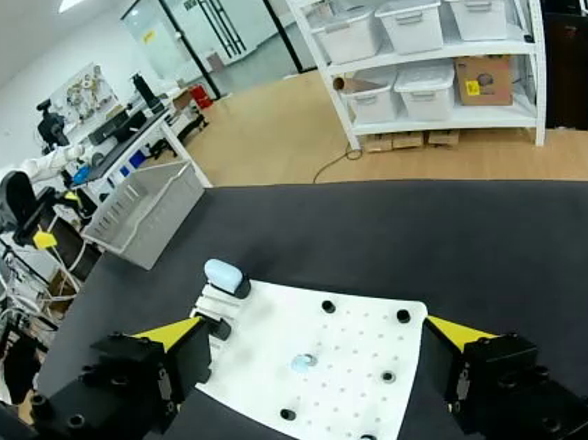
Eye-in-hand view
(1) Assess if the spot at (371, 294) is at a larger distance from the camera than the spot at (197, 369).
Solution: Yes
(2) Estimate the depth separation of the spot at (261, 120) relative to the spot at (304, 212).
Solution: 2.43 m
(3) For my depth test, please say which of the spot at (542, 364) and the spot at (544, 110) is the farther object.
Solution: The spot at (544, 110)
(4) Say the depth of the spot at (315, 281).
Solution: 0.34 m
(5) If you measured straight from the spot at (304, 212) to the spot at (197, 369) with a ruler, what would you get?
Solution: 0.35 m
